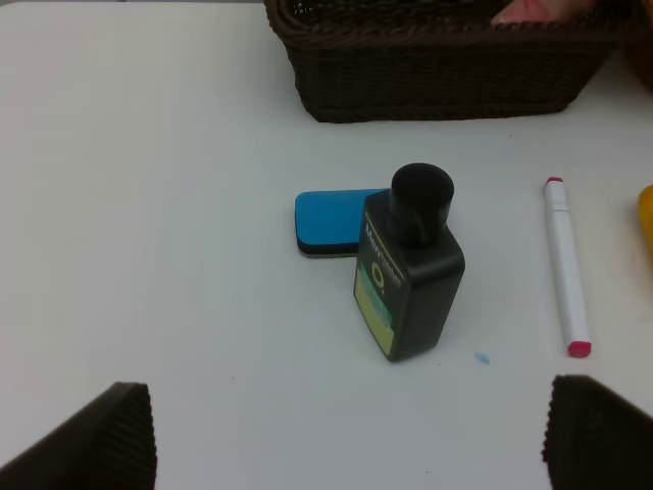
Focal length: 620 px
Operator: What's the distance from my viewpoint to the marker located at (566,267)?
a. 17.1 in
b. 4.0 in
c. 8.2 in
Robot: a
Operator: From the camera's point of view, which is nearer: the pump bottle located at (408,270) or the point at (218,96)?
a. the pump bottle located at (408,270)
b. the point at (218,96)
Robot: a
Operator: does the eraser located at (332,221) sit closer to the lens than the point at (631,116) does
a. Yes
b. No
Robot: a
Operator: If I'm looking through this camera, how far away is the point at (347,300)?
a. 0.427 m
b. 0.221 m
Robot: a
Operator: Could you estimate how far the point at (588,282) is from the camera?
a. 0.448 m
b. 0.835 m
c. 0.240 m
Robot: a
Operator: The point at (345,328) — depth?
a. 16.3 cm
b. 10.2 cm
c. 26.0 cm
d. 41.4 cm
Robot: d
